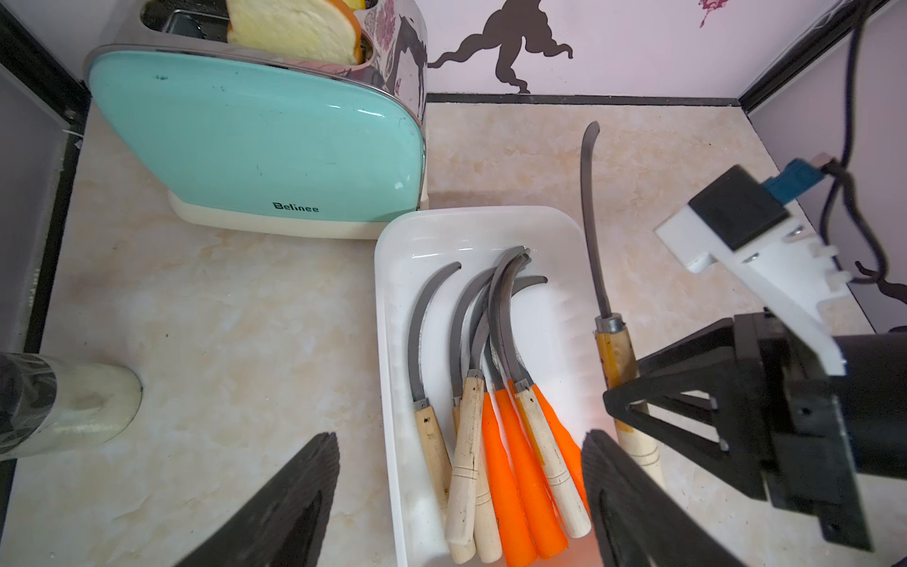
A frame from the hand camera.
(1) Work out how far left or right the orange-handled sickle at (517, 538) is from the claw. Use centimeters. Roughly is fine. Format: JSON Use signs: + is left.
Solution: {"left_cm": -6}
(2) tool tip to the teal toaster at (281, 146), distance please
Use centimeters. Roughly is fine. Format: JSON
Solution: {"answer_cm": 25}
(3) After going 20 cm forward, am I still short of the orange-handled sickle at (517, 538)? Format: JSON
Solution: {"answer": false}
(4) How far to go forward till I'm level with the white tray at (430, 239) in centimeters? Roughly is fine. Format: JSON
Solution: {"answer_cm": 29}
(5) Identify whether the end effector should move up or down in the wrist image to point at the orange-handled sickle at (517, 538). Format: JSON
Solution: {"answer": "down"}
